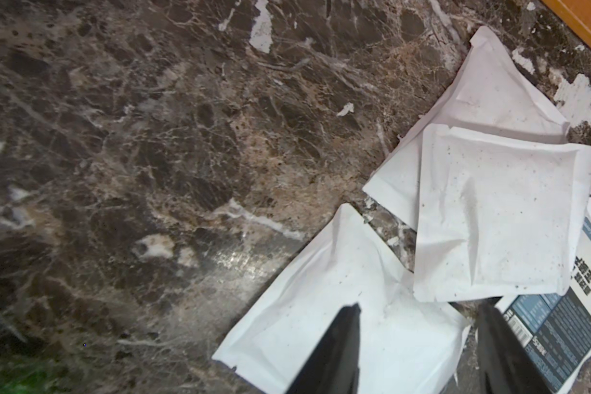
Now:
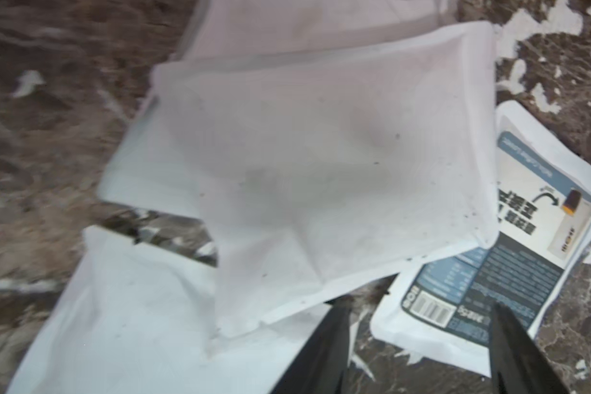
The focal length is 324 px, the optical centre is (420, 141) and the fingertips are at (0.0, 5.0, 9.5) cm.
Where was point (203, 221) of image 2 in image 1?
[401, 221]
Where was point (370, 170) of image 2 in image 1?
[517, 216]
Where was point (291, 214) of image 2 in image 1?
[470, 230]
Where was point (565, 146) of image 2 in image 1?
out of view
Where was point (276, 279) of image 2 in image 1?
[451, 269]
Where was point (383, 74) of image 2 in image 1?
[537, 160]
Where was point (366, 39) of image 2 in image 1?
[528, 138]
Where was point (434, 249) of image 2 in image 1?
[533, 283]
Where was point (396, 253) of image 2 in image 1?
[516, 277]
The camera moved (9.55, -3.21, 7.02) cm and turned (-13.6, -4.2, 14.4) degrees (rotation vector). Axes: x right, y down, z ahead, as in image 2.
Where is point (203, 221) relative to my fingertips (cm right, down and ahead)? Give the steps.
Match in image 1: (401, 221)
Lens distortion: small
With the camera's turn undone = (401, 221) rotated by (13.6, 4.2, -14.4) degrees = (435, 142)
Disparity in x = 435 - 203 = 232 px
Pixels from centre = 435 - 420 = 15 px
Depth = (focal length * move right - pixels from centre * move ahead) / disparity = (324 * 9.55 - 15 * 7.02) / 232 = (3094.2 - 105.3) / 232 = 2988.9 / 232 = 12.9 cm
Right of the camera ~ -8.6 cm
Down from the camera ~ 2.9 cm
From the fingertips = (right, down, depth) - fingertips = (-8.6, 2.9, 12.9) - (0.0, 5.0, 9.5) = (-8.6, -2.1, 3.4) cm
Would closing now pinch that exact spot? no
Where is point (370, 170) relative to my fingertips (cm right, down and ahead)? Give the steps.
Match in image 1: (517, 216)
Lens distortion: small
With the camera's turn undone = (517, 216) rotated by (13.6, 4.2, -14.4) degrees = (548, 110)
Disparity in x = 548 - 370 = 178 px
Pixels from centre = 548 - 420 = 128 px
Depth = (focal length * move right - pixels from centre * move ahead) / disparity = (324 * 9.55 - 128 * 7.02) / 178 = (3094.2 - 898.56) / 178 = 2195.64 / 178 = 12.3 cm
Right of the camera = (x - centre x) * depth / focal length = (370 - 420) * 12.3 / 324 = -1.9 cm
Down from the camera = (y - centre y) * depth / focal length = (170 - 141) * 12.3 / 324 = 1.1 cm
From the fingertips = (right, down, depth) - fingertips = (-1.9, 1.1, 12.3) - (0.0, 5.0, 9.5) = (-1.9, -3.9, 2.8) cm
Would closing now pinch that exact spot? no
